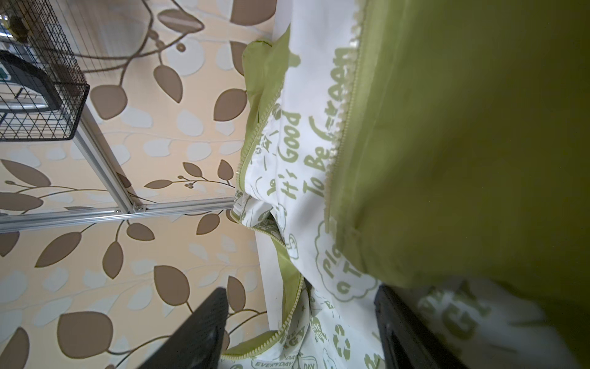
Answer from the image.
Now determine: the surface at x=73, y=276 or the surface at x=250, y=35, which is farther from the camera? surface at x=73, y=276
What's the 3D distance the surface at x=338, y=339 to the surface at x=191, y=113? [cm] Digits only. 55.0
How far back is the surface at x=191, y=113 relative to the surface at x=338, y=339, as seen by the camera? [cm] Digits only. 30.0
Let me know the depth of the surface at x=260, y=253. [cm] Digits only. 68.4
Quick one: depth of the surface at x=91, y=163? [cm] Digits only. 52.8
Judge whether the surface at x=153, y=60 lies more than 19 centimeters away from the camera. yes
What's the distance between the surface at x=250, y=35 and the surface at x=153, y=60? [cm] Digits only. 20.5
